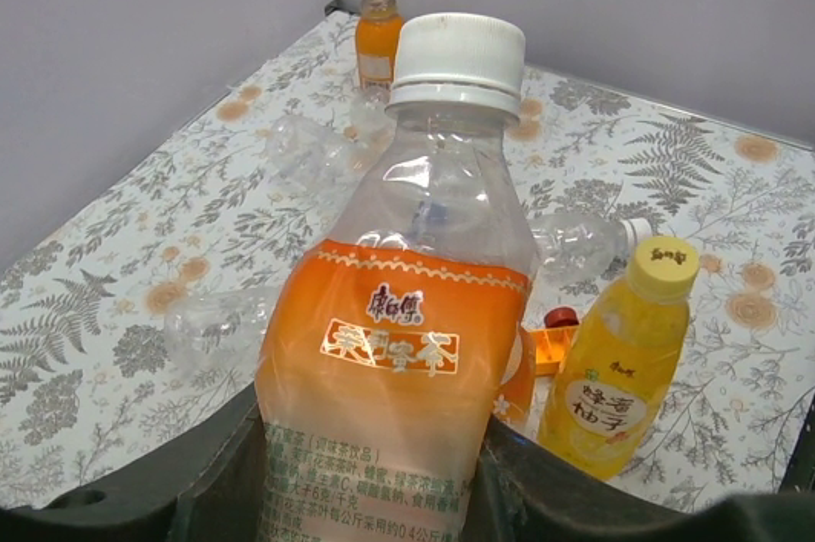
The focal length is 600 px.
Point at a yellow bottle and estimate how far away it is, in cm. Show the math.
Location: (613, 380)
Edges: (579, 329), (672, 375)
Size in pixels = sqrt((672 - 579)^2 + (375 - 329)^2) = 104 px
Actual size ≈ 5.4 cm
Depth = focal length * actual size / size in pixels = 600 * 5.4 / 104 = 31.2 cm
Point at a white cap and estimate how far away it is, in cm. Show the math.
Location: (457, 57)
Edges: (397, 56), (522, 68)
Size in pixels = sqrt((522 - 397)^2 + (68 - 56)^2) = 126 px
Actual size ≈ 2.8 cm
Depth = focal length * actual size / size in pixels = 600 * 2.8 / 126 = 13.3 cm
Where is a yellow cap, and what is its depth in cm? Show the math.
Location: (664, 264)
Edges: (631, 261), (694, 277)
Size in pixels = sqrt((694 - 631)^2 + (277 - 261)^2) = 65 px
Actual size ≈ 2.9 cm
Depth = focal length * actual size / size in pixels = 600 * 2.9 / 65 = 26.8 cm
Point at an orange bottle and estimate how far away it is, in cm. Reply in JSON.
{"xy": [379, 31], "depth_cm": 66.7}
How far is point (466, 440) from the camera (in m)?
0.098
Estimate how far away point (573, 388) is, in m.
0.363
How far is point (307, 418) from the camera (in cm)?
10.1
